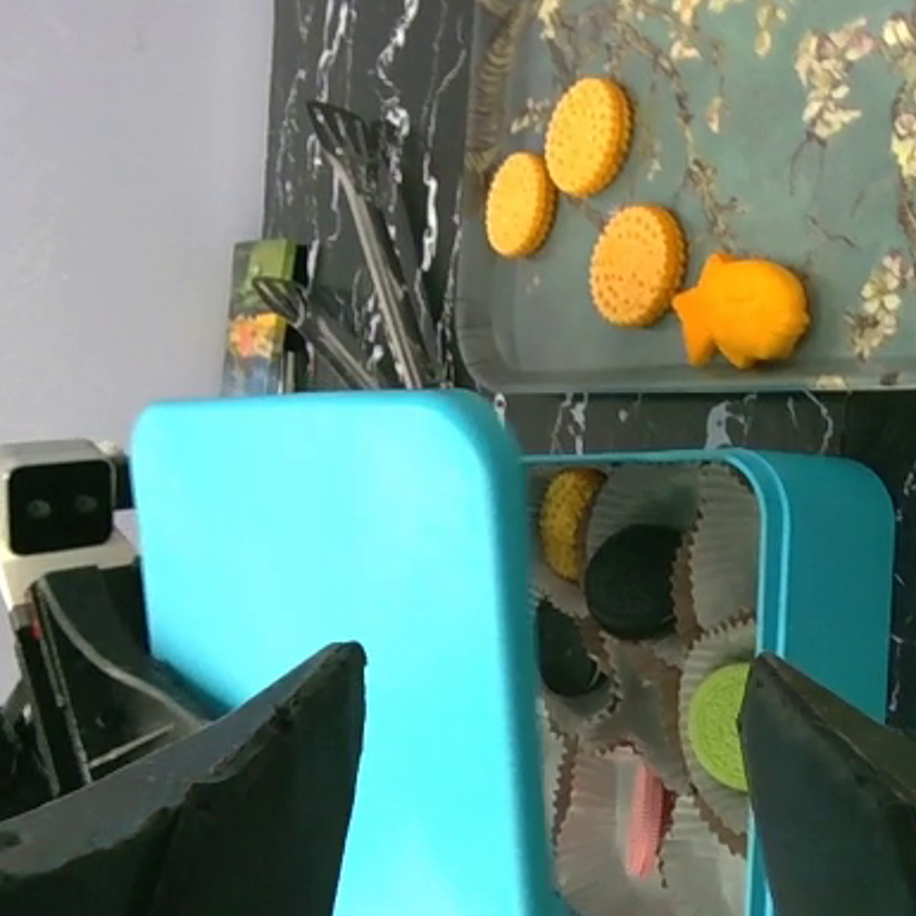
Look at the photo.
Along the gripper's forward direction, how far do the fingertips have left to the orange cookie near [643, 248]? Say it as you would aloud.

nine inches

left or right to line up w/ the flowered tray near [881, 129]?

right

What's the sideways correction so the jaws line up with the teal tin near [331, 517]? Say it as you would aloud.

left by two inches

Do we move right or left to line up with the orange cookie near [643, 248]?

right

